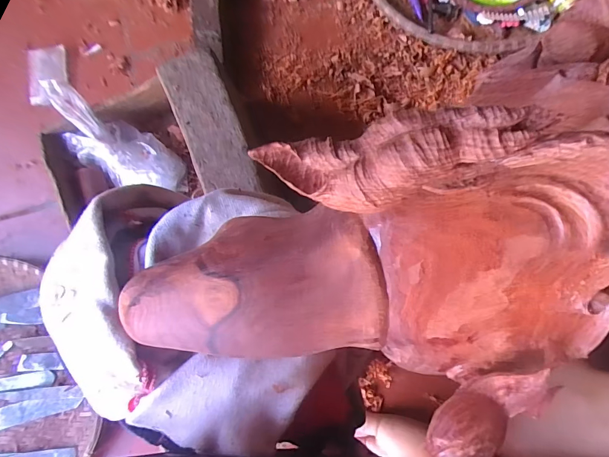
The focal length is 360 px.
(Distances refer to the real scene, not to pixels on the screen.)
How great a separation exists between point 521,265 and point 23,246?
1.907 feet

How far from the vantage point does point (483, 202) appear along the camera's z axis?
0.159 m

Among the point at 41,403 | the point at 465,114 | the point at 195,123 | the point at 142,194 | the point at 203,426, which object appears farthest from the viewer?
the point at 41,403

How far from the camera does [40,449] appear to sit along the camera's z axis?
47.2 centimetres

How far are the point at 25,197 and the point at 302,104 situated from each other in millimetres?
397

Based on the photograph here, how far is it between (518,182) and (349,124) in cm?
33.6

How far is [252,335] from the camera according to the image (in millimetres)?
168

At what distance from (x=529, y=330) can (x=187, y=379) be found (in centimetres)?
18.0

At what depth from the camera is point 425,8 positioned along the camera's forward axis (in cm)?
47.7

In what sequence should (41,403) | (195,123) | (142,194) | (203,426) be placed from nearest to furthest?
(203,426), (142,194), (195,123), (41,403)

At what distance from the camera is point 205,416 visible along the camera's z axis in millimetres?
203

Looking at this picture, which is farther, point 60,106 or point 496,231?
point 60,106

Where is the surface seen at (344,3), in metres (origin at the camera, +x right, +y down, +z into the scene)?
(0.054, -0.304, 0.489)

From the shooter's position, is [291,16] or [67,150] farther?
[291,16]

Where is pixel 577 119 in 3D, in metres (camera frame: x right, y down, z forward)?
(0.123, -0.049, 0.163)

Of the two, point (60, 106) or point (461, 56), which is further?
point (461, 56)

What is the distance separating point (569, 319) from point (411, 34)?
15.89 inches

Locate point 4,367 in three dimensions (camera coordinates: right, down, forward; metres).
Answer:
(-0.389, 0.180, 0.469)

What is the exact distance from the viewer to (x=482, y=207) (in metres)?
0.158

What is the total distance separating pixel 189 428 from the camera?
20.8 centimetres

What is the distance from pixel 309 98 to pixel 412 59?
0.468 ft

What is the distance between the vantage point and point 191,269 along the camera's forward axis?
7.02 inches

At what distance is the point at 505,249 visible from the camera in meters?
0.159
